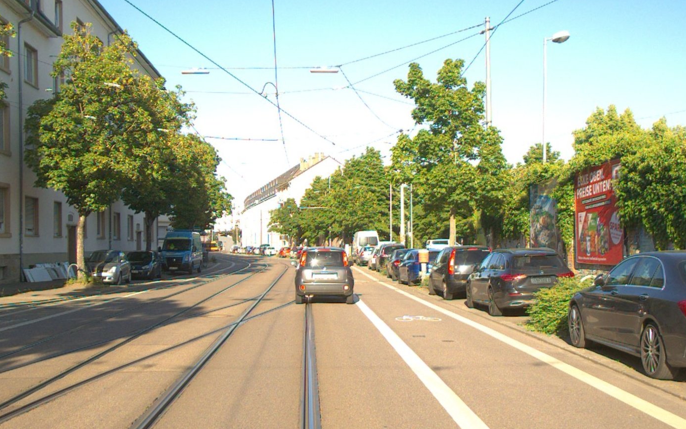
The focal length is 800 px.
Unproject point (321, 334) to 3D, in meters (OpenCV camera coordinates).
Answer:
(-0.38, 2.01, 13.96)

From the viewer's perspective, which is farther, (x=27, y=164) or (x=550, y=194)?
(x=27, y=164)

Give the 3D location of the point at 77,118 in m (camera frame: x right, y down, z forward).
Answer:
(-10.23, -3.53, 30.90)

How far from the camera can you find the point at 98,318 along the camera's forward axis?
18.0 m

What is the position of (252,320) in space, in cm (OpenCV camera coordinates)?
(-191, 214, 1688)

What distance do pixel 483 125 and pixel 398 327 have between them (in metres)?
15.7

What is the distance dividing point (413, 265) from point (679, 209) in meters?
16.2

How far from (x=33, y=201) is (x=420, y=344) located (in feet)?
89.8

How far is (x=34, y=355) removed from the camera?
11749mm

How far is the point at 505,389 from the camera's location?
8.68 meters

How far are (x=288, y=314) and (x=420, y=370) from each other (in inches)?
331

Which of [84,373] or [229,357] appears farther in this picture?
[229,357]

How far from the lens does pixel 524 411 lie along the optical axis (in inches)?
296

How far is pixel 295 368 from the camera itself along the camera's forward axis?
33.2 ft

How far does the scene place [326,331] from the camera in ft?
47.9

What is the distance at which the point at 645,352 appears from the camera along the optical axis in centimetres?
989

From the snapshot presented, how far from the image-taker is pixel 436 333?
14205mm

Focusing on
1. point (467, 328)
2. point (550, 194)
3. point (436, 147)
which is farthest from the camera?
point (436, 147)

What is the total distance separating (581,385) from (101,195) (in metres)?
26.9

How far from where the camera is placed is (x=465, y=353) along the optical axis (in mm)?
11512

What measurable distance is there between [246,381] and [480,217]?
25.3m

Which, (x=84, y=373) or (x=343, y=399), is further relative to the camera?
(x=84, y=373)

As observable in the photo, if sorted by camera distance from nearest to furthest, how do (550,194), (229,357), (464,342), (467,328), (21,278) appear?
(229,357) < (464,342) < (467,328) < (550,194) < (21,278)
